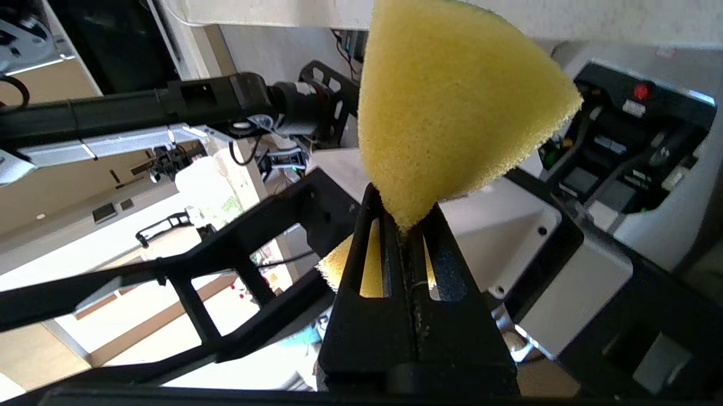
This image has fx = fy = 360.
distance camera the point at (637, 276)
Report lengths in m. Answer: ~0.35 metres.
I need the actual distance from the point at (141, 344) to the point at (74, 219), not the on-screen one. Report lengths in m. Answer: ~1.25 metres.
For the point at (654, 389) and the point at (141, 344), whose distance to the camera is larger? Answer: The point at (141, 344).
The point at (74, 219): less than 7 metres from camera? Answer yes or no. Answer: Yes.
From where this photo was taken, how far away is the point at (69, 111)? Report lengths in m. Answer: ~0.42 metres.
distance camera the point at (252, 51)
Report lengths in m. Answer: ~2.99 metres.
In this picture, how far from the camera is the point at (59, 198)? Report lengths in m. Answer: ~2.85 metres.
